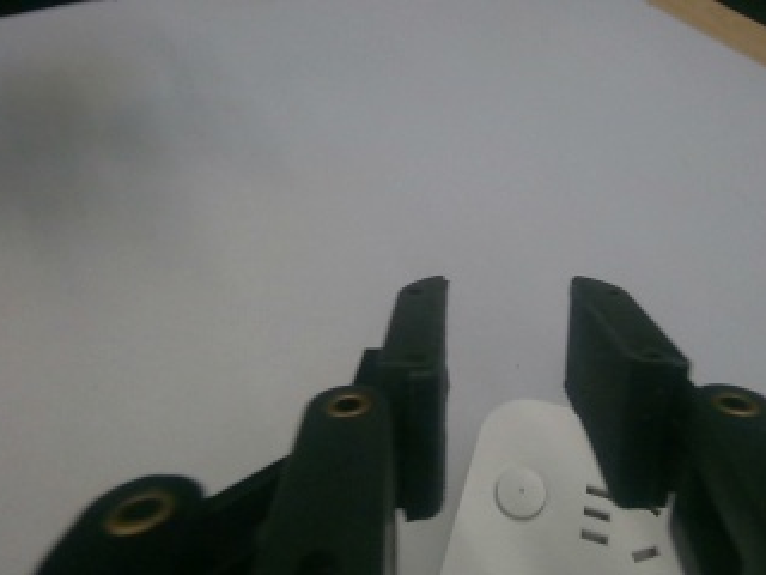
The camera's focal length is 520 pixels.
Is the round button under 3.1 cm across? Return JSON.
Answer: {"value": true}
The location of the power strip at pixel 542,525: how do I move the round button at pixel 520,492 there, using the camera's left/right, up/down and forward/back? Measure in centimetres. Count right and up and forward as positive. Return JSON.
Answer: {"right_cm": 0.5, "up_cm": -0.8, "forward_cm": -0.5}
